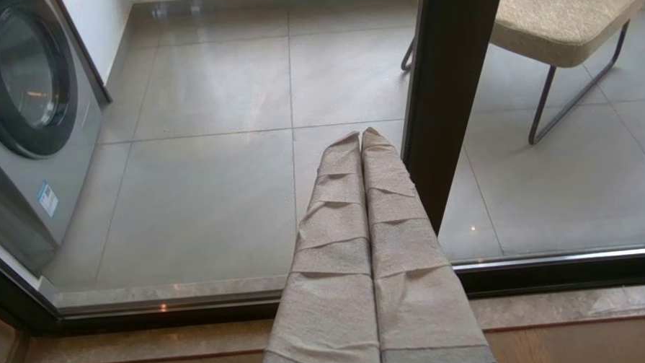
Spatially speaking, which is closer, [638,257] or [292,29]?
[638,257]

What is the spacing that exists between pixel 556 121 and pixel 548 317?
626 millimetres

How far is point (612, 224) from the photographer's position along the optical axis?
1.207 metres

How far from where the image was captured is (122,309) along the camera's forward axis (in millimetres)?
1127

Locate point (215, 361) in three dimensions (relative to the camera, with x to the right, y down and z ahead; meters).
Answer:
(-0.244, 0.416, 1.080)

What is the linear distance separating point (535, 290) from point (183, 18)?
5.160 feet

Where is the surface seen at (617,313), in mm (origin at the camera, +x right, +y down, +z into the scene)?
(696, 312, 1105)

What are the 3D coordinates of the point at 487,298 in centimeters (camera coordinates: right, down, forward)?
(40.2, 28.7, 114.0)

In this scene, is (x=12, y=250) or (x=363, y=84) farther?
(x=363, y=84)

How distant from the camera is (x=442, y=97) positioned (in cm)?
65.8

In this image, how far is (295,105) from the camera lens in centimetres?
151.8

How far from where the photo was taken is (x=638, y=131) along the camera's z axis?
1.397 metres

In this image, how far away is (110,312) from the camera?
1.124 metres

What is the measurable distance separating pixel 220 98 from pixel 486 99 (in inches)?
33.96

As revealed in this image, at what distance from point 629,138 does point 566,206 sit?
35.0 centimetres

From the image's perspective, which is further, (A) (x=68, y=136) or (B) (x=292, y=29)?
(B) (x=292, y=29)

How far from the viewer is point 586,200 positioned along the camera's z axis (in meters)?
1.256

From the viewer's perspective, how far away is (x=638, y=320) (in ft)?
3.592

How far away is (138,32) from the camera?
1.807 meters

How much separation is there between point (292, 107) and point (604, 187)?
92.8 centimetres

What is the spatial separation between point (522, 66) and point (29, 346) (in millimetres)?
1658
